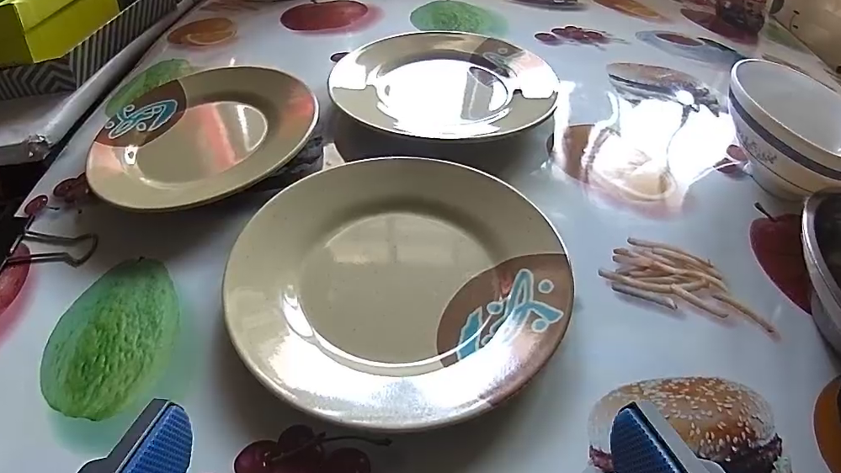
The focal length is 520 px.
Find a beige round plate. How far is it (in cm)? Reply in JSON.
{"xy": [392, 292], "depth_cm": 22.1}
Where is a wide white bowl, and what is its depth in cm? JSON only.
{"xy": [827, 129], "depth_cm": 25.2}
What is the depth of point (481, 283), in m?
0.22
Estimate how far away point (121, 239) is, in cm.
25.4
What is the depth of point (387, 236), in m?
0.24
